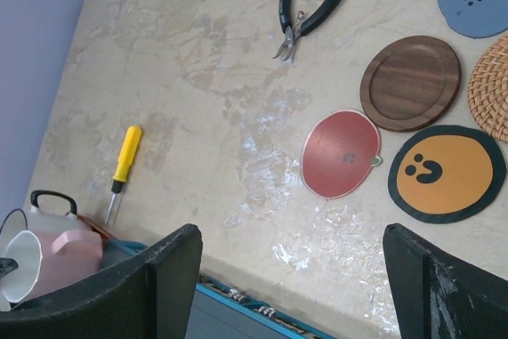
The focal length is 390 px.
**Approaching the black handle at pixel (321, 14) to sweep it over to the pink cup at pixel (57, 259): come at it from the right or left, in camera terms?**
right

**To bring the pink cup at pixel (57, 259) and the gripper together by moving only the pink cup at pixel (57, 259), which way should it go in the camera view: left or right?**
right

